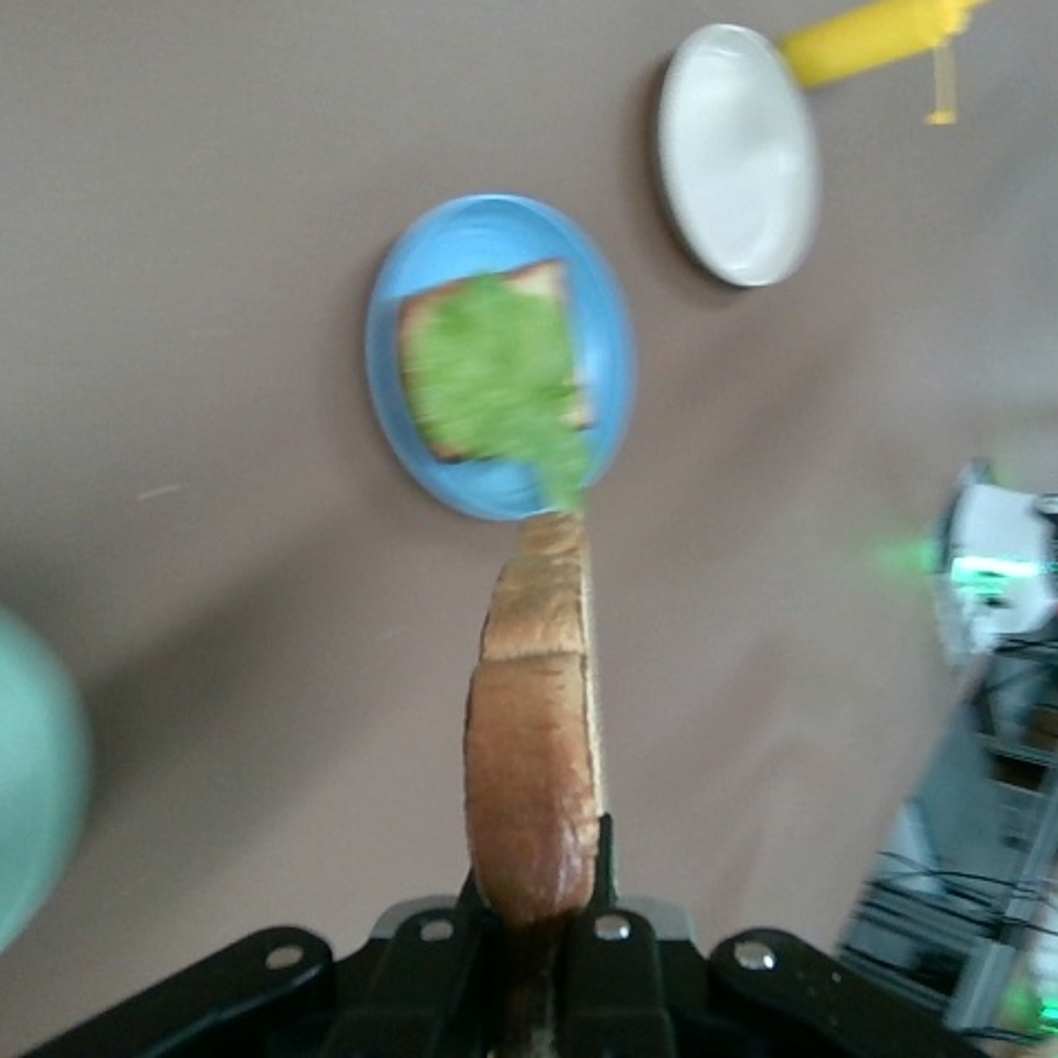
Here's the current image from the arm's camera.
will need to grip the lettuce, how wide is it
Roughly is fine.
113mm
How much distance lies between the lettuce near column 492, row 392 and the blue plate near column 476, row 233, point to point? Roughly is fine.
109mm
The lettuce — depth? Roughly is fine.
507mm
